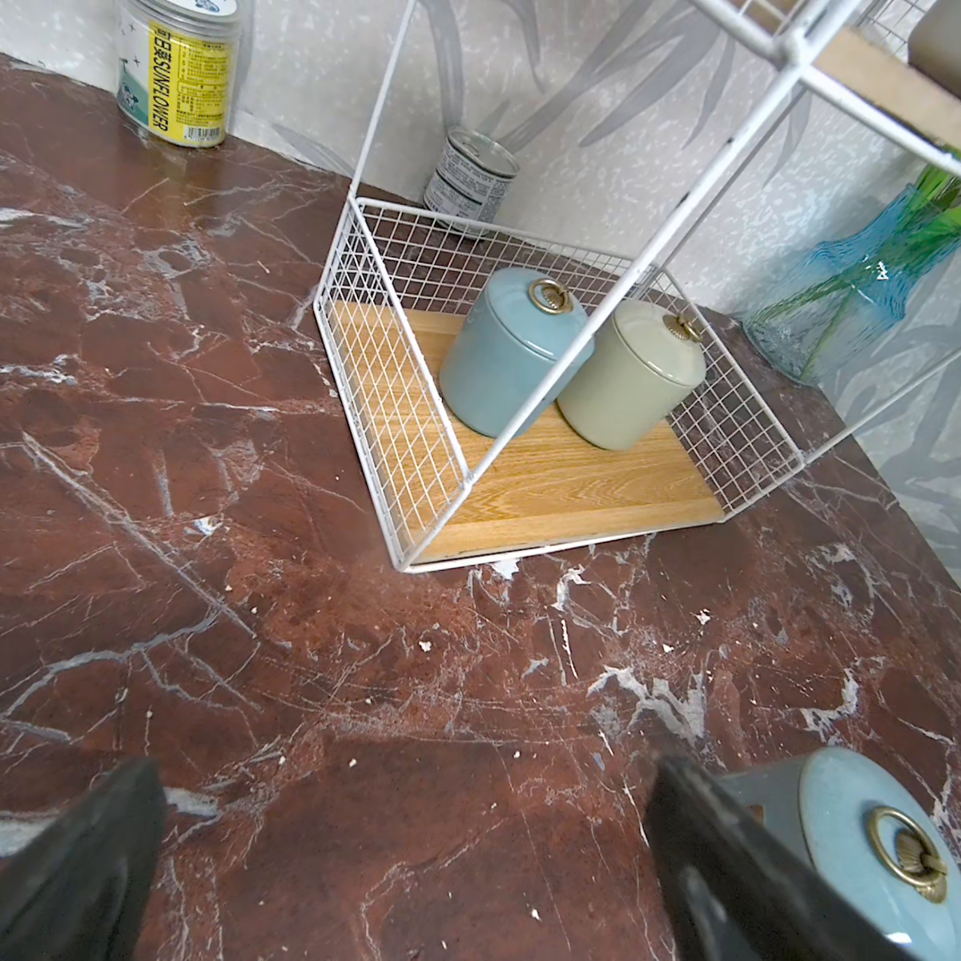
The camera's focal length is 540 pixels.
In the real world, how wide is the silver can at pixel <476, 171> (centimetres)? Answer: 6.6 centimetres.
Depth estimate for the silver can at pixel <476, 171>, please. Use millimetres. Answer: 483 millimetres.
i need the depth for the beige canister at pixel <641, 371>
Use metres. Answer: 0.347 metres.
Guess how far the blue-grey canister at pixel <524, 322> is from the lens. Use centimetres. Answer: 30.3 centimetres.
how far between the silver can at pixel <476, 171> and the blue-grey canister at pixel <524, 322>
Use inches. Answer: 9.9 inches.
